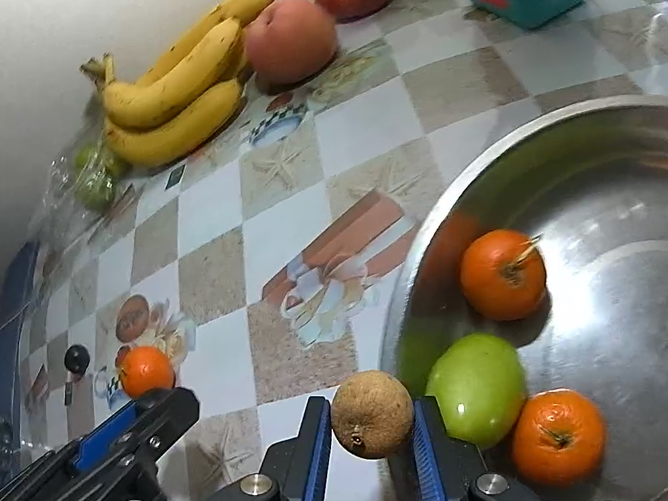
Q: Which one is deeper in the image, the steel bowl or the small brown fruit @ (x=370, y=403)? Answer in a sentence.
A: The more distant is the steel bowl.
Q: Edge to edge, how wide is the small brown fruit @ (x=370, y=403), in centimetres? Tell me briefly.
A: Close to 2.4cm.
